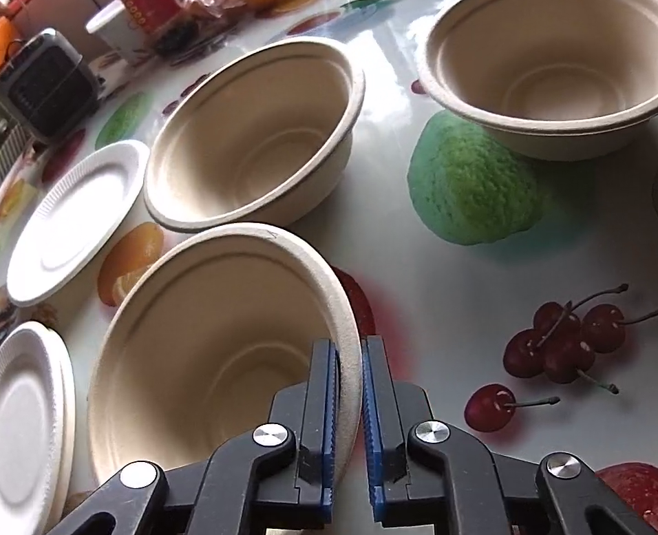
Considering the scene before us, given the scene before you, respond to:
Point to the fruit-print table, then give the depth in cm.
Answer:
(650, 378), 11.5 cm

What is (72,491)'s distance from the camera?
19.4 centimetres

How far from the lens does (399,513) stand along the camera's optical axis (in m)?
0.07

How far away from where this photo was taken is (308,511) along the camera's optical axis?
6.7 centimetres

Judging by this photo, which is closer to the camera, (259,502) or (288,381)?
(259,502)

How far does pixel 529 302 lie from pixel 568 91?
11.8 centimetres

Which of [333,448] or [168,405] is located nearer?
[333,448]

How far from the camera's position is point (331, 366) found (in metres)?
0.11

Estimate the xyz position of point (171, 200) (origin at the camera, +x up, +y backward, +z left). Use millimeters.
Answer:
(35, -210, 83)

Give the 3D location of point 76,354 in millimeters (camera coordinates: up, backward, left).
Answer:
(-61, -246, 170)

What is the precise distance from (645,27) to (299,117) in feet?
0.66

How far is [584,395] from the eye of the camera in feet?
0.41

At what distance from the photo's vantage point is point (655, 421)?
0.11m

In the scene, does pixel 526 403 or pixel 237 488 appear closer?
pixel 237 488

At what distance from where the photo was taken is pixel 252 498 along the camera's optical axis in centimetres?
6.6

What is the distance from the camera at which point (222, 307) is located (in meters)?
0.18

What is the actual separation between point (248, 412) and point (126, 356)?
59 mm

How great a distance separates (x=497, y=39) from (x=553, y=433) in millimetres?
194
